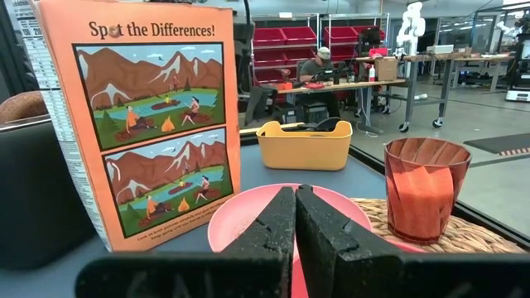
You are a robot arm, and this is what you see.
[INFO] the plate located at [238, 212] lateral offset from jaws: 5 centimetres left
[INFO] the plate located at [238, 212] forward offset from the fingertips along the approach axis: 22 centimetres
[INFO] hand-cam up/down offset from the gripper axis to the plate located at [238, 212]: 15 centimetres down
